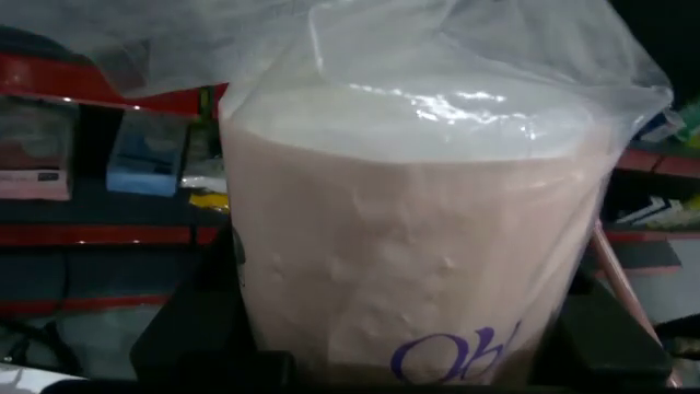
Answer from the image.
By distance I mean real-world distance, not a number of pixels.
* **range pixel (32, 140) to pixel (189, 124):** 9.7 inches.
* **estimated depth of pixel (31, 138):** 23.3 inches.
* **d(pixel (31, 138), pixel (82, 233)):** 7.0 inches.
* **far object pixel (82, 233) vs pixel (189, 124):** Pixel (189, 124).
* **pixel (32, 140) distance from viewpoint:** 23.3 inches.
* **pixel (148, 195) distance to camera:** 25.5 inches.
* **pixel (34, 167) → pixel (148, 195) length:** 6.7 inches.
